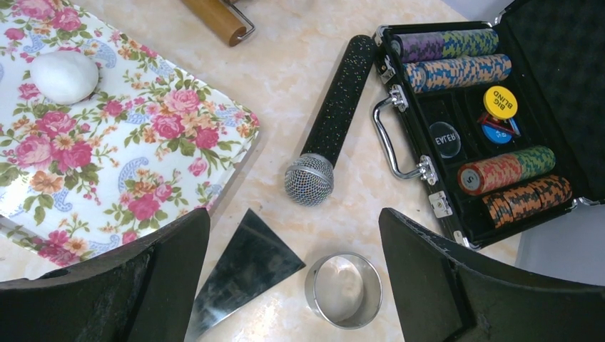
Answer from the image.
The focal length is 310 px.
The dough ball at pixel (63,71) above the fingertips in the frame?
yes

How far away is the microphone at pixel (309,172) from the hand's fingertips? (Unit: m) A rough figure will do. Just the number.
0.15

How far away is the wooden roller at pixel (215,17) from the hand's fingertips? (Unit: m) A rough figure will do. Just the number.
0.30

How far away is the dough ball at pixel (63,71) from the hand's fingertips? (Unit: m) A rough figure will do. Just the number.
0.28

